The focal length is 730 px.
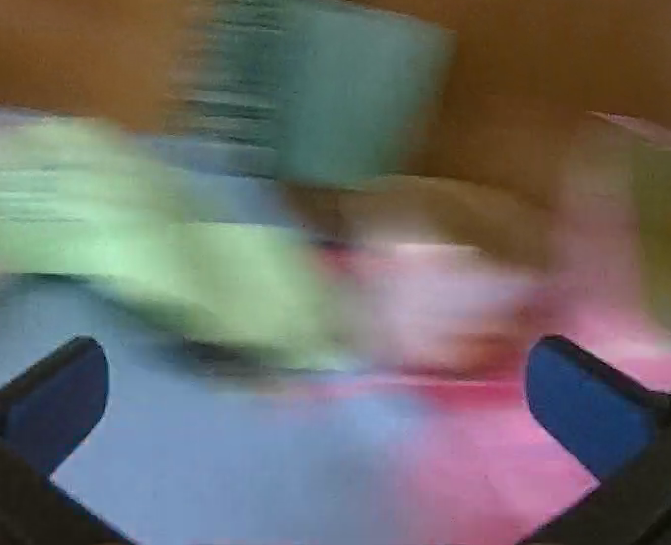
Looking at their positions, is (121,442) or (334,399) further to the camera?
(334,399)

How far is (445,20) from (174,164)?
7.78 inches

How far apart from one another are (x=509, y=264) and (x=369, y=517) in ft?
0.391

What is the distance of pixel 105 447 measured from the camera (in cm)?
21.3

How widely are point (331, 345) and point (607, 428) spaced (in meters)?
0.180

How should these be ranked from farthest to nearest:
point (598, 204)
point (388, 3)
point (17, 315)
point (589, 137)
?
point (589, 137), point (388, 3), point (598, 204), point (17, 315)

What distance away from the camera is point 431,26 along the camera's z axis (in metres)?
0.450

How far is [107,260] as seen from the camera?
0.841 ft

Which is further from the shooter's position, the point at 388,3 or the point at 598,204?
the point at 388,3

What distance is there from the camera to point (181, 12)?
0.434 meters

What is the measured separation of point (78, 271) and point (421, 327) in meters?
0.135

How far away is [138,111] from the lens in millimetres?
459

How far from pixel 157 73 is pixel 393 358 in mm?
264

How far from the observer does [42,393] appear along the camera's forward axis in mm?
113

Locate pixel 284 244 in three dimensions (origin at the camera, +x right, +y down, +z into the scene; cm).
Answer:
(-2.1, -1.2, 30.5)

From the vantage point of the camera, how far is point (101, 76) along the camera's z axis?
441 millimetres

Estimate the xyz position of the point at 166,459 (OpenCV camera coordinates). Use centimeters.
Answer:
(-5.1, 5.9, 21.7)

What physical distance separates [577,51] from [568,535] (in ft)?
1.548

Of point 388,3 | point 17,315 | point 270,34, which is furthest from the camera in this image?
point 388,3

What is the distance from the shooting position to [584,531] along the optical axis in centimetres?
6.8

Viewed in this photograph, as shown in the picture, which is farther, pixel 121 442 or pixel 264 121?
pixel 264 121

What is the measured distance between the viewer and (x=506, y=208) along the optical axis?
33.4 centimetres

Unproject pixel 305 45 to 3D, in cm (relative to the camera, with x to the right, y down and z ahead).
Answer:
(-1.6, -12.4, 38.9)
